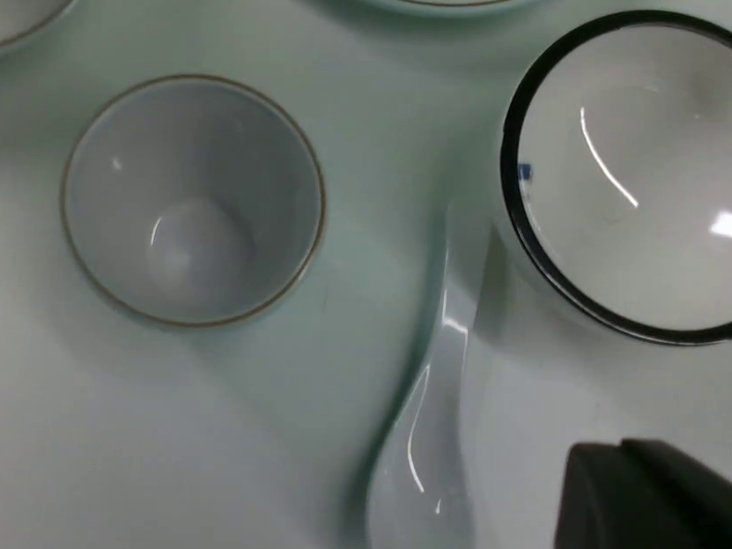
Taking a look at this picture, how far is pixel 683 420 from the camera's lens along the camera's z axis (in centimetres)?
31.4

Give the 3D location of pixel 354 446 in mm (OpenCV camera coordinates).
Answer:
(-4, 63, 292)

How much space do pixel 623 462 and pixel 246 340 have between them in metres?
0.20

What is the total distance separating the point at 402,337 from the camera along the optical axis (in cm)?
30.3

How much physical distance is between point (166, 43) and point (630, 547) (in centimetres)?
27.5

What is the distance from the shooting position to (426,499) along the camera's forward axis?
29.2 centimetres

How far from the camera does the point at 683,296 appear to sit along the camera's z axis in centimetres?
27.9

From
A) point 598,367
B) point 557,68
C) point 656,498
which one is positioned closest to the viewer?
point 656,498

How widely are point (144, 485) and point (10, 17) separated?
18.4 centimetres

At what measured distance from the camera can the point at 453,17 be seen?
13.14 inches

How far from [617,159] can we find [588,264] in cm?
4.4

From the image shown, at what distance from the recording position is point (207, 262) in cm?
29.7

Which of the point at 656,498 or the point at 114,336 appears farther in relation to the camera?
the point at 114,336

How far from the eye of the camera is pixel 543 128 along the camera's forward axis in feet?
0.93

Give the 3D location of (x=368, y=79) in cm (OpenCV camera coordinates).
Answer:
(0.1, -7.8, 32.2)

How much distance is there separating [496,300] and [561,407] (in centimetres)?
4.8

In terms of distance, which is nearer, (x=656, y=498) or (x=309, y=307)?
(x=656, y=498)

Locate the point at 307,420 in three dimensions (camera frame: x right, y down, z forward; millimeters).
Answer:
(-21, 54, 291)

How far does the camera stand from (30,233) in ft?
0.95

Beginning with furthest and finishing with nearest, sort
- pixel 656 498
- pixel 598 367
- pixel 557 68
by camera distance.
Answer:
pixel 598 367 → pixel 557 68 → pixel 656 498

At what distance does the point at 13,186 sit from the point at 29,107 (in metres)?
0.03

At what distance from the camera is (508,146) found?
0.27 metres
